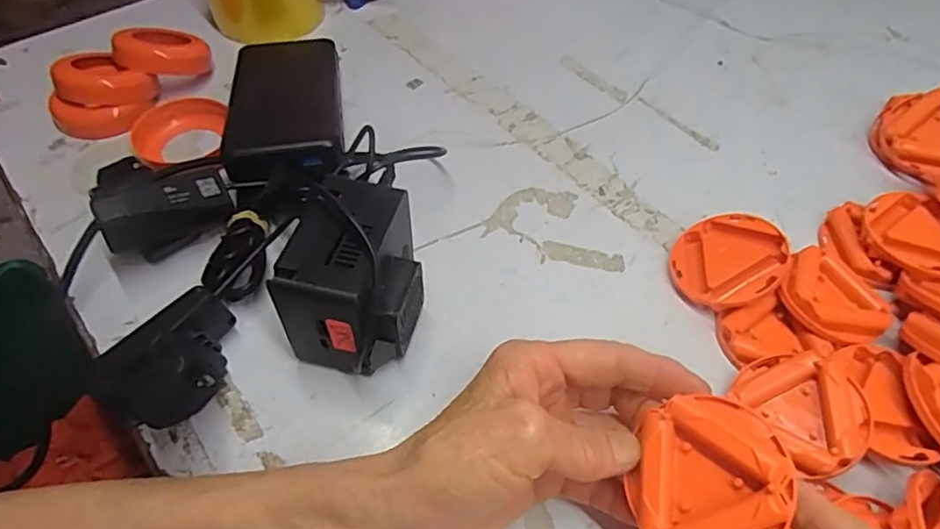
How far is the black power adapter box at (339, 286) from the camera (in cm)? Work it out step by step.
Edge pixels: (344, 176), (344, 372)
True span ≈ 10.2 cm
Span in the image = 372 - 176 = 196 px
Focal length ≈ 600 px
Distance = focal length · true span / span in the image = 600 · 10.2 / 196 = 31.2 cm
